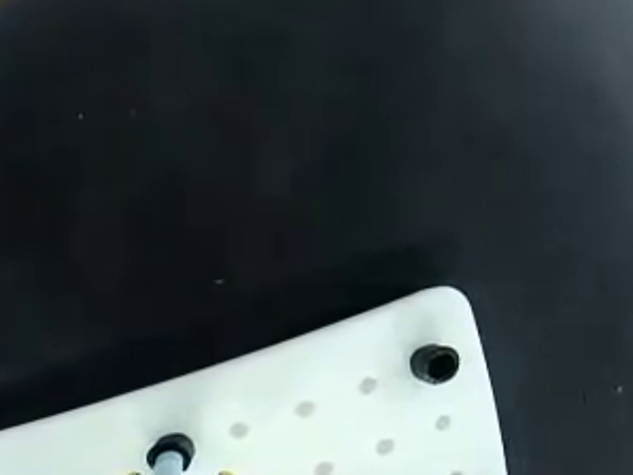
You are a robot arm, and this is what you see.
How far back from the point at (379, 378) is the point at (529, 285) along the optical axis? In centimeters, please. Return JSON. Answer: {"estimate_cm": 2.1}
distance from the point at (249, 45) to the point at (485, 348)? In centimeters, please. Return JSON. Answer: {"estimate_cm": 13.1}
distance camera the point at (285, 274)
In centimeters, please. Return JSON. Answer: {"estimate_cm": 13.7}
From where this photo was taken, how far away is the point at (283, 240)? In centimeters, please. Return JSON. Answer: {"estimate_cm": 13.9}
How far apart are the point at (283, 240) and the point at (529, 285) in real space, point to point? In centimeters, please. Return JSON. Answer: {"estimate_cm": 8.9}
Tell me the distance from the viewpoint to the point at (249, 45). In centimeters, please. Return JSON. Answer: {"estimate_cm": 15.3}
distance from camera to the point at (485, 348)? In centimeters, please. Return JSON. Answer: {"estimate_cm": 14.1}
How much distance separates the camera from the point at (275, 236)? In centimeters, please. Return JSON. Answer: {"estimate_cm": 13.9}
